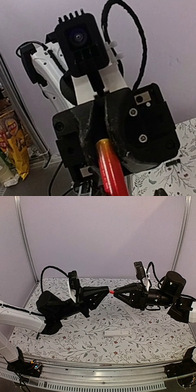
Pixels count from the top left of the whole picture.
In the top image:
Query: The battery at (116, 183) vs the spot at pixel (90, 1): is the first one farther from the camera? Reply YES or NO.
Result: NO
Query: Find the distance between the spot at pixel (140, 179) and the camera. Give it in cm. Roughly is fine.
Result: 58cm
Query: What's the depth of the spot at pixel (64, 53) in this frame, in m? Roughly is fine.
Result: 0.18m
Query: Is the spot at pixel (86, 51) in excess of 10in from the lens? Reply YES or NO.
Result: NO
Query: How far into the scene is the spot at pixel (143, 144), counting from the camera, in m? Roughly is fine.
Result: 0.17m
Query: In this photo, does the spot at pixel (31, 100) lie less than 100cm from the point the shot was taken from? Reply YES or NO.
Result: YES
